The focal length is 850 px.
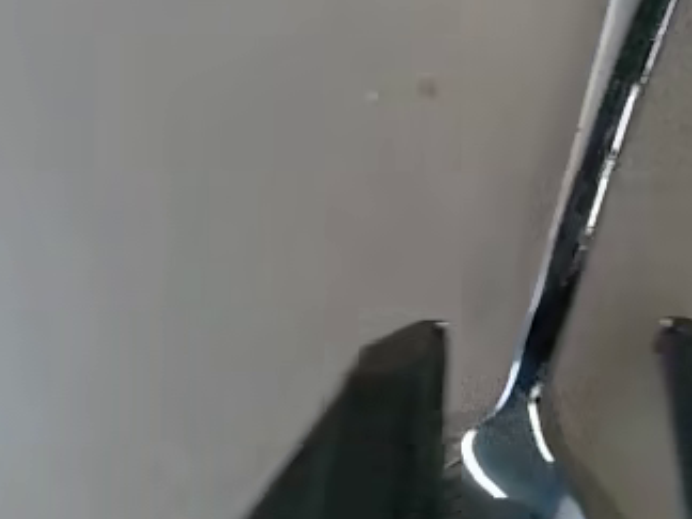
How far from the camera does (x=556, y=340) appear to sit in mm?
105

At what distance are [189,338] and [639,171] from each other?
0.212 feet

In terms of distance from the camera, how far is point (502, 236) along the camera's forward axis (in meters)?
0.10

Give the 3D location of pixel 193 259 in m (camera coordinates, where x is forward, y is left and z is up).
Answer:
(0.121, 0.021, 0.000)

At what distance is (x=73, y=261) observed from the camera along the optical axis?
0.13 meters

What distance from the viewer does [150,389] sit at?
0.402 feet

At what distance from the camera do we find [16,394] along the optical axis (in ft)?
0.43

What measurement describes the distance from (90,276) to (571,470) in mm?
73

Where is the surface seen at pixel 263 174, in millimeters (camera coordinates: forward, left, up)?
(117, 11, 11)

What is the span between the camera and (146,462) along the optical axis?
0.401 ft

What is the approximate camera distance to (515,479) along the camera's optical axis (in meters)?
0.10

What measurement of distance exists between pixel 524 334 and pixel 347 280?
24 millimetres

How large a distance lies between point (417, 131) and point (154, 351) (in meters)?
0.05

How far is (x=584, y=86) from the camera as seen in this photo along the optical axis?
0.10 metres

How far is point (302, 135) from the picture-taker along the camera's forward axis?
0.12 m

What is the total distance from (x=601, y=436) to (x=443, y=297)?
0.03 meters

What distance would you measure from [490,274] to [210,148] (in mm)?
42

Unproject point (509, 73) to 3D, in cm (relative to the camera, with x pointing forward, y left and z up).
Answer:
(10.1, -2.0, 2.2)
